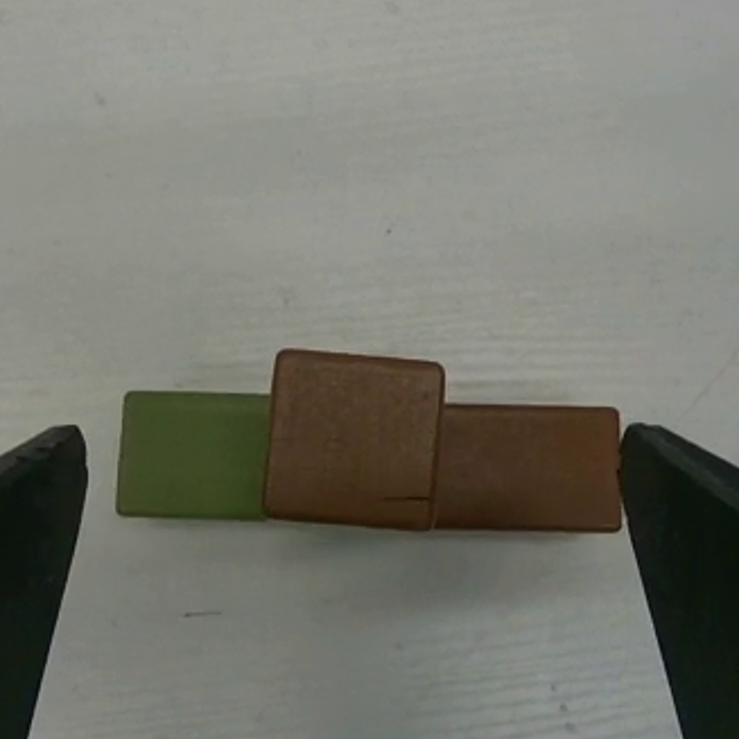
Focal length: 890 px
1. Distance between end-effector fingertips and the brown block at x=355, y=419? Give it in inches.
0.1
